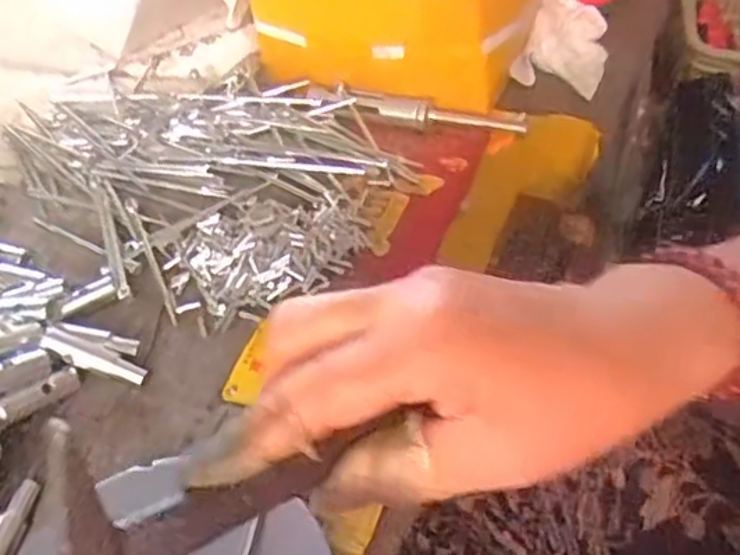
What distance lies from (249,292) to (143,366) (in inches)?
2.38

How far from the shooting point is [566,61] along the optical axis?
1.541 feet

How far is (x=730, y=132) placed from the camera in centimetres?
94.6

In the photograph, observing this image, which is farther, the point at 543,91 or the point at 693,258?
the point at 543,91

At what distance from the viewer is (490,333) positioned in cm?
24.9

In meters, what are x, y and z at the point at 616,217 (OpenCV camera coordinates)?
(0.324, -0.079, 1.012)

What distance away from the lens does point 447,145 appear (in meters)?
0.442

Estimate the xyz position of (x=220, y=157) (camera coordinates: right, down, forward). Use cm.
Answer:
(-8.9, -7.1, 45.5)

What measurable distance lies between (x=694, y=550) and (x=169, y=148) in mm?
382

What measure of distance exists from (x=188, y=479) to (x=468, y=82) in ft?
0.937

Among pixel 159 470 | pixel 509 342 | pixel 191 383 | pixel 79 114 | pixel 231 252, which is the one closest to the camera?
pixel 509 342

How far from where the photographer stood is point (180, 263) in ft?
1.331

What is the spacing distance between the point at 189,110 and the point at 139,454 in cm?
22.1

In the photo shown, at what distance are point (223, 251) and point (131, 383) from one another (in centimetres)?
8.1

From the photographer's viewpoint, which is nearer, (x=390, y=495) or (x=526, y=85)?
(x=390, y=495)

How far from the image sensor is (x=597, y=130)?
1.501 feet

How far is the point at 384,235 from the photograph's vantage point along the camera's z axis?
0.401m

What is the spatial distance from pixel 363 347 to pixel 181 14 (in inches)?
16.88

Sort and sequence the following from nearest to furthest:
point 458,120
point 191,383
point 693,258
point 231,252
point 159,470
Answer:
point 693,258 → point 159,470 → point 191,383 → point 231,252 → point 458,120

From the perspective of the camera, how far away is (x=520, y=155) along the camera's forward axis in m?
0.440

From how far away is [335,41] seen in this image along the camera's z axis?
17.42 inches

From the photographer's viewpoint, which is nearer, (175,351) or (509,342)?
(509,342)

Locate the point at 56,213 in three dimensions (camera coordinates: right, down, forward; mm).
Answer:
(-182, -37, 446)
